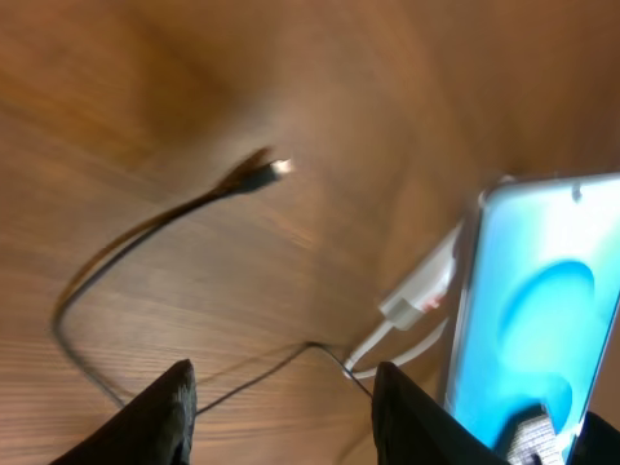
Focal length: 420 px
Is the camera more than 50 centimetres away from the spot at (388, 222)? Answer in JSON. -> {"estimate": false}
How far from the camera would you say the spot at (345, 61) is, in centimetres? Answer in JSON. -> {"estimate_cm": 23.4}
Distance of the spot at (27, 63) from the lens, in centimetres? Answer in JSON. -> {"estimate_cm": 15.2}
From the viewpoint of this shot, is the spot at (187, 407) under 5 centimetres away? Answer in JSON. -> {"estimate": false}
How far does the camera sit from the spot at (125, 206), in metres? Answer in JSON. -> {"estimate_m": 0.213}
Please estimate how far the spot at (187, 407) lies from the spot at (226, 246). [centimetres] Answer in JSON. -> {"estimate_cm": 18.9}
